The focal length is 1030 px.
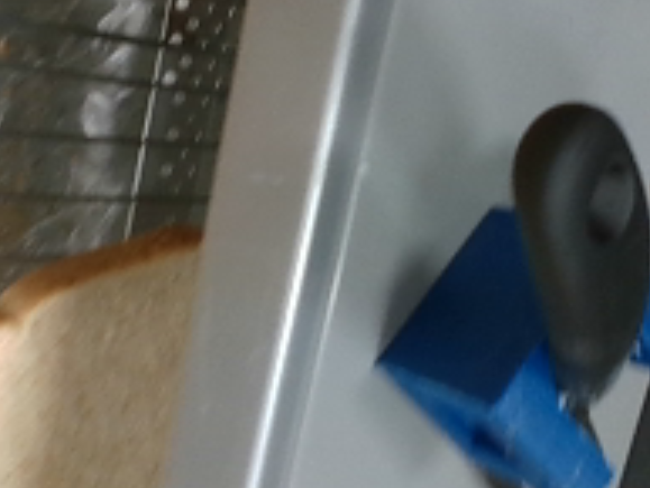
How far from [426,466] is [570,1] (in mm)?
120

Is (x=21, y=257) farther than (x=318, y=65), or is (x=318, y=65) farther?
(x=21, y=257)

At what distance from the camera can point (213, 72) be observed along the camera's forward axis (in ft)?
1.290

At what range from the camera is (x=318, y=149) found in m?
0.201

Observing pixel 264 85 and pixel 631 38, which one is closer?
pixel 264 85

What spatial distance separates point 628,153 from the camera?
154 millimetres

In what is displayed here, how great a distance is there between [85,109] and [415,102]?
0.184 meters

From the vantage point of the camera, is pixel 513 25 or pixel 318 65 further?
pixel 513 25

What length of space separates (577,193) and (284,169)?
71 mm

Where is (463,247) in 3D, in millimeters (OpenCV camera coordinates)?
(32, 1, 239)

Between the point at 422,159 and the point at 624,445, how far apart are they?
0.180m

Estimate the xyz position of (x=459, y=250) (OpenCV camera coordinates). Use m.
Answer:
(0.031, 0.002, 0.239)

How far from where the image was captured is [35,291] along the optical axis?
28.6 centimetres

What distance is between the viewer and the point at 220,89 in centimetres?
40.0

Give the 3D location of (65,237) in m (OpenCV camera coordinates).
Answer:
(-0.094, -0.003, 0.377)

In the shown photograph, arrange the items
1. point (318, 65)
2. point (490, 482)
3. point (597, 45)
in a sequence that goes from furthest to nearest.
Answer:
point (490, 482)
point (597, 45)
point (318, 65)

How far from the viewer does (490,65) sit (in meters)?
0.227

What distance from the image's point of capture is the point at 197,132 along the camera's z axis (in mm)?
400

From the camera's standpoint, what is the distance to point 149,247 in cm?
30.8

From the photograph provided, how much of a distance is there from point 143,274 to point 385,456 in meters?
0.098

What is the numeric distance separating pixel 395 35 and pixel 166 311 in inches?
5.62

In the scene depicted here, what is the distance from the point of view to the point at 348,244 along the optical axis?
0.212 meters

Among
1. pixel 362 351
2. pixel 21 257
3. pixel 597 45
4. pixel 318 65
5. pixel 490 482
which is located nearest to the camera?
pixel 318 65
